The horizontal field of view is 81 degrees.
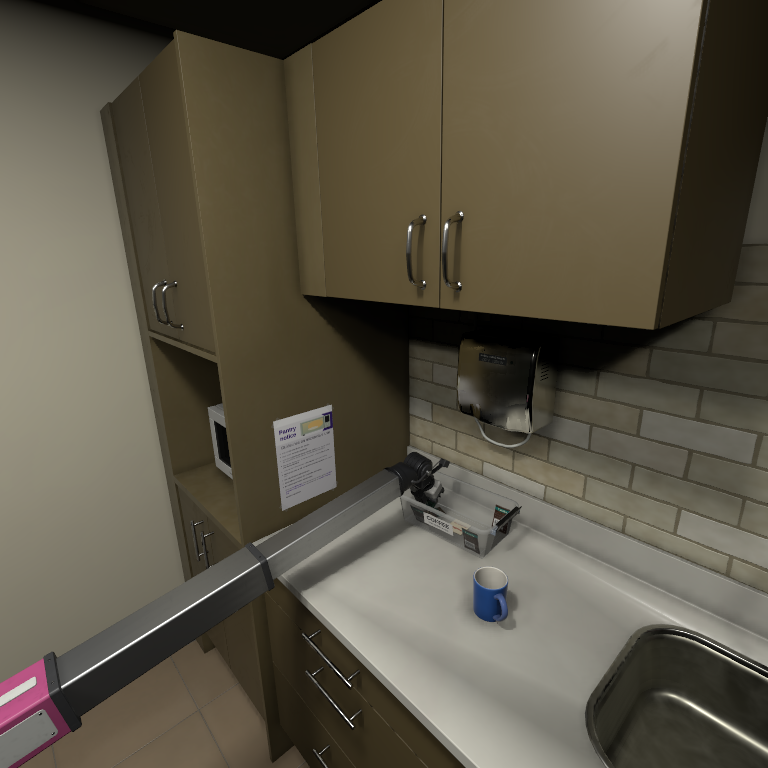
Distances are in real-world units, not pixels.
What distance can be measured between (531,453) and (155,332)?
1.318 metres

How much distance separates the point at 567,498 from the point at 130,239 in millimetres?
1637

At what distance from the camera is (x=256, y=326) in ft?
4.012

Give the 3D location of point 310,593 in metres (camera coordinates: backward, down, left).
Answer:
(-1.150, 0.536, 0.188)

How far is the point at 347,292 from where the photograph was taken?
1.132 meters

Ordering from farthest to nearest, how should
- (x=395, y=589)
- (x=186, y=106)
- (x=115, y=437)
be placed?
(x=115, y=437) > (x=395, y=589) > (x=186, y=106)

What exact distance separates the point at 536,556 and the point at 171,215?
1.387m

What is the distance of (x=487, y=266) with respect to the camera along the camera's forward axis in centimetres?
81.5

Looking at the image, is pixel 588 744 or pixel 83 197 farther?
pixel 83 197

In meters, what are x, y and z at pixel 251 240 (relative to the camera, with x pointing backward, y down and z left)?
(-1.166, -0.372, 0.344)

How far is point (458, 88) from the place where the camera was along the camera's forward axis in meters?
0.783

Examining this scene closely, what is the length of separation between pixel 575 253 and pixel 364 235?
1.663 feet

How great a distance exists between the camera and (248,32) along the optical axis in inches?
63.92

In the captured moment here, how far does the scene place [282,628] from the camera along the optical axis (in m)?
1.362

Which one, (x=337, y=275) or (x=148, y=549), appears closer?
(x=337, y=275)

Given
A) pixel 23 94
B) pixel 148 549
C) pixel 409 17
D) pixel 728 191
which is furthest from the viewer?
pixel 148 549

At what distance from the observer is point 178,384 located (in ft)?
5.650

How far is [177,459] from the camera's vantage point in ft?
5.831

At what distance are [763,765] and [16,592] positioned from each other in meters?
2.185

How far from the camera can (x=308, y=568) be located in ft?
4.070

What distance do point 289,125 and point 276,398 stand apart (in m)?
0.731

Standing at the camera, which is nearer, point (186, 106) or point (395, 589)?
point (186, 106)

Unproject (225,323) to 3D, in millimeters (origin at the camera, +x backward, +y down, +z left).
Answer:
(-1163, -157, 410)
